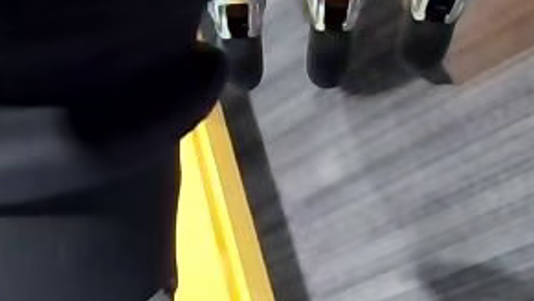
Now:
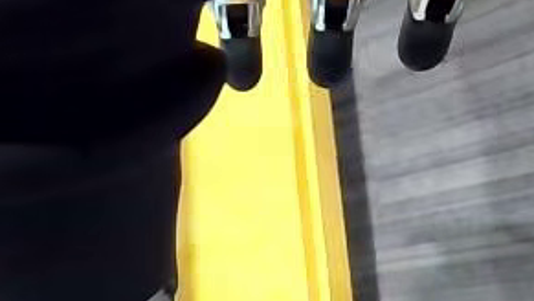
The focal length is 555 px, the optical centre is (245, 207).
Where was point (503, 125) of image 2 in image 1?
[423, 230]
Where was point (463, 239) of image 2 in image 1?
out of view
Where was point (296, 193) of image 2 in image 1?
out of view
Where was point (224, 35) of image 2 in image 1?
on the gripper
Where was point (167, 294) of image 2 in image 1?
on the gripper
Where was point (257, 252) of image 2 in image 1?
out of view
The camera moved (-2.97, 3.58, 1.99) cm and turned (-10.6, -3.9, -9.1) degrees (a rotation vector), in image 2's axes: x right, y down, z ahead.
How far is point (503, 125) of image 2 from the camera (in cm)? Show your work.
In image 1: (423, 230)
Lens distortion: small
Corrected for the turn = (423, 230) rotated by (10.6, 3.9, 9.1) degrees = (469, 158)
Parallax in x = 469 - 503 = -34 px
Pixels from centre = 469 - 245 = 224 px
Depth = (focal length × move right - pixels from centre × move ahead) / parallax = (555 × (-2.97) - 224 × 1.99) / (-34) = (-1648.35 - 445.76) / (-34) = -2094.11 / (-34) = 61.6 cm
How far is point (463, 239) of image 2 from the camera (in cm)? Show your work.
In image 1: out of view, so can't triangulate
Depth by eye ≈ 63.0 cm
